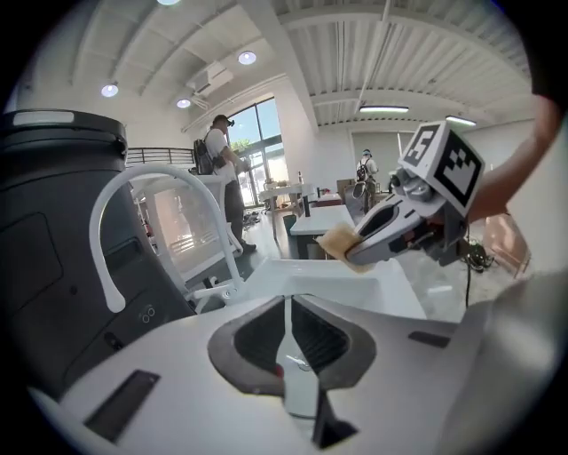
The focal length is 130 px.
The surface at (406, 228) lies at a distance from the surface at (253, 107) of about 637.2cm.
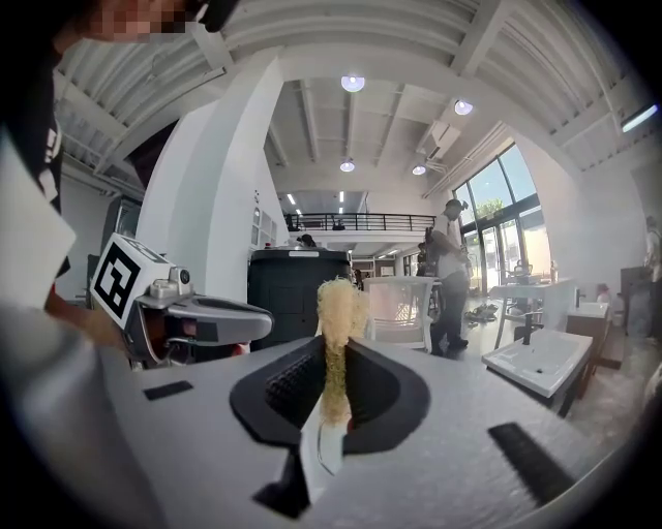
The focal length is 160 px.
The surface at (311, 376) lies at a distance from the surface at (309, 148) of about 690.8cm.
